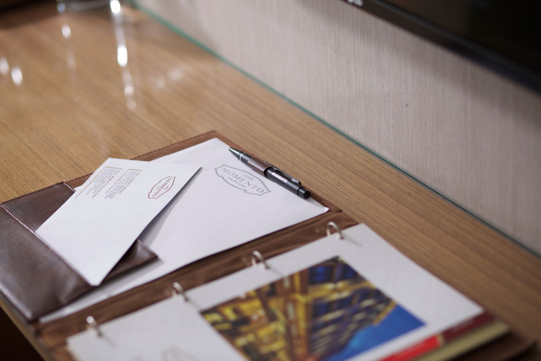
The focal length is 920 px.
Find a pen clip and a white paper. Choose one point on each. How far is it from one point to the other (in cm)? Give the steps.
Pen clip: pixel (284, 173), depth ≈ 89.6 cm
White paper: pixel (208, 218), depth ≈ 85.0 cm
Gap across the image ≈ 8.3 cm
Depth gap = 89.6 − 85.0 = 4.6 cm
Straight-line distance = √(gap across the image² + depth gap²) = √(8.3² + 4.6²) = 9.5 cm
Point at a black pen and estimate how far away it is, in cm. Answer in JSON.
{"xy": [272, 173], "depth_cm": 89.4}
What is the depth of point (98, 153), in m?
0.994
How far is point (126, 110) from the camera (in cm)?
109.0
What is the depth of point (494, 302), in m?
0.768
